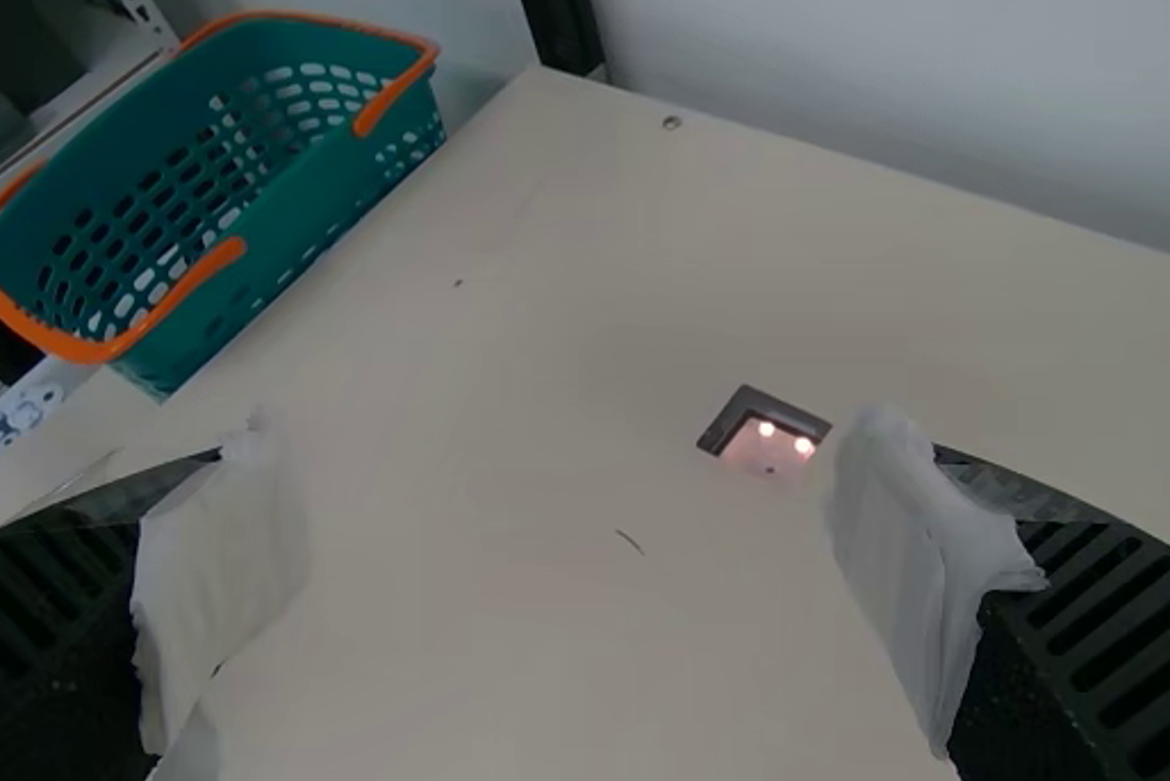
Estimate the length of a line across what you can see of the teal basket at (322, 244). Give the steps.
Real size ≈ 38.4 cm
Edges: (36, 342), (371, 30)
Apparent size = sqrt((371 - 36)^2 + (342 - 30)^2) = 458 px
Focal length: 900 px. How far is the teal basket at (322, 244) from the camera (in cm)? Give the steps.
Depth = focal length * real size / apparent size = 900 * 38.4 / 458 = 75.5 cm
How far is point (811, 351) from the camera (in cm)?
54.2
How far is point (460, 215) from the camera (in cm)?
68.0
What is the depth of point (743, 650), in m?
0.46
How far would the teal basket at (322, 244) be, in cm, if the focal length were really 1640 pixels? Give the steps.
Depth = focal length * real size / apparent size = 1640 * 38.4 / 458 = 137.5 cm
